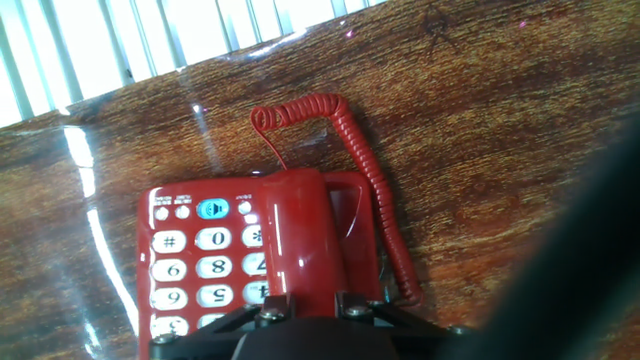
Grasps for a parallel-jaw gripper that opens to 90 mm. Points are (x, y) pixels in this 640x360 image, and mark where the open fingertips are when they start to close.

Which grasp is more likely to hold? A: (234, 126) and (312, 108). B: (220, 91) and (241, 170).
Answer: A

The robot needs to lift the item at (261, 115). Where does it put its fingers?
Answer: [[263, 89], [281, 145]]

